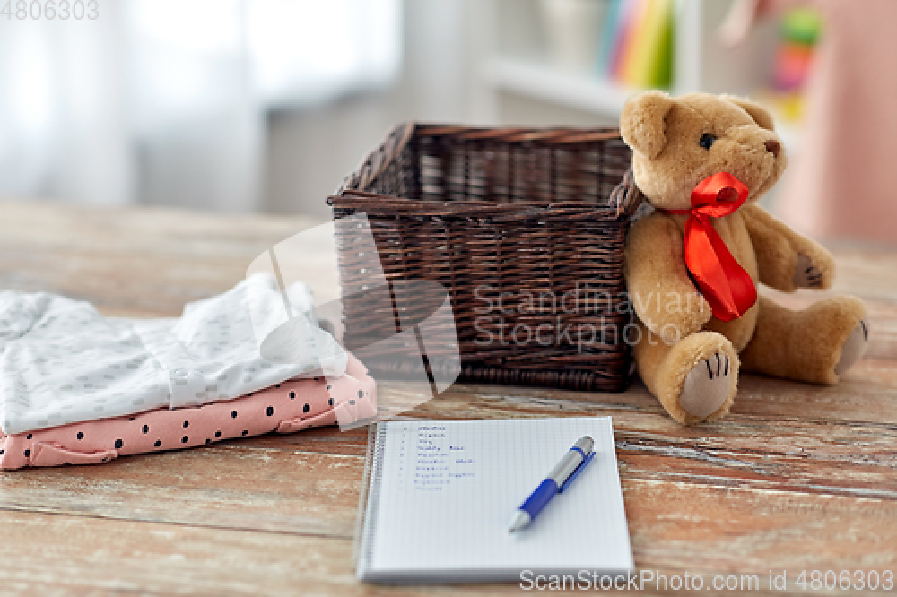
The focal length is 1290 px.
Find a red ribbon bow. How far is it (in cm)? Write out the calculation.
Location: (714, 250)
Opposite edges: (709, 176), (727, 320)
Size in pixels = √((727 − 709)² + (320 − 176)²) = 145 px
True size ≈ 10.3 cm
Distance from the camera = focal length × true size / size in pixels = 1290 × 10.3 / 145 = 91.6 cm
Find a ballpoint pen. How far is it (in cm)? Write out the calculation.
Location: (555, 483)
Opposite edges: (510, 531), (592, 441)
Size in pixels = √((592 − 510)² + (531 − 441)²) = 122 px
True size ≈ 7.9 cm
Distance from the camera = focal length × true size / size in pixels = 1290 × 7.9 / 122 = 83.5 cm
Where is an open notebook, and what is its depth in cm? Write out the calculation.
Location: (479, 497)
Opposite edges: (361, 508), (619, 501)
Size in pixels = √((619 − 361)² + (508 − 501)²) = 258 px
True size ≈ 16.5 cm
Distance from the camera = focal length × true size / size in pixels = 1290 × 16.5 / 258 = 82.5 cm
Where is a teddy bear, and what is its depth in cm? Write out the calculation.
Location: (722, 260)
Opposite edges: (679, 99), (754, 372)
Size in pixels = √((754 − 679)² + (372 − 99)²) = 283 px
True size ≈ 20.1 cm
Distance from the camera = focal length × true size / size in pixels = 1290 × 20.1 / 283 = 91.6 cm
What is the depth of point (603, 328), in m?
0.952
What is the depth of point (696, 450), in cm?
88.5
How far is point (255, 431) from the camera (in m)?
0.906
